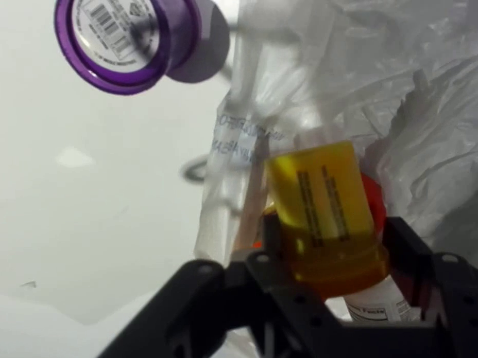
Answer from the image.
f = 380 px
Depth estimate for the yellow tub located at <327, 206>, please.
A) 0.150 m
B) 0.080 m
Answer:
A
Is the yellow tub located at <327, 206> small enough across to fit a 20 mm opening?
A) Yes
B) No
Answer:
B
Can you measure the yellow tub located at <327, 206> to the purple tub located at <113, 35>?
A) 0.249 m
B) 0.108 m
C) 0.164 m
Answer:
B
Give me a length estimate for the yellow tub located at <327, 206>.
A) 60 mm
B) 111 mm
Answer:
A
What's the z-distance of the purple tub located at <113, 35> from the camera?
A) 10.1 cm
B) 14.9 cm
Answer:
B
